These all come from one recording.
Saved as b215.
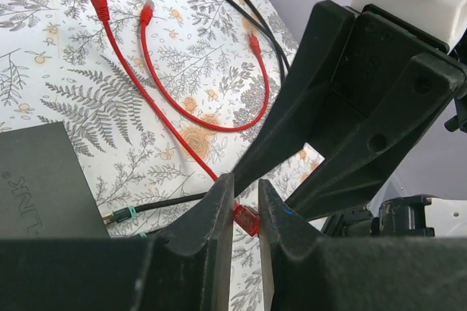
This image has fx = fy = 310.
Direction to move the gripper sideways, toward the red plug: left.
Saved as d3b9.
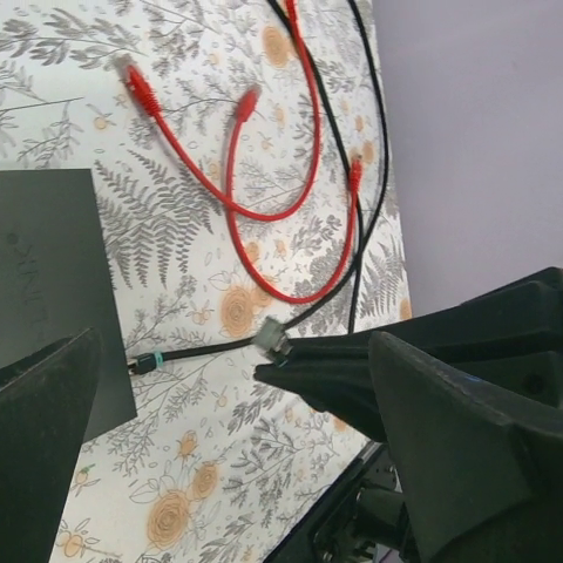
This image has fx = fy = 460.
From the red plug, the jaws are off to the right as seen in the photo.
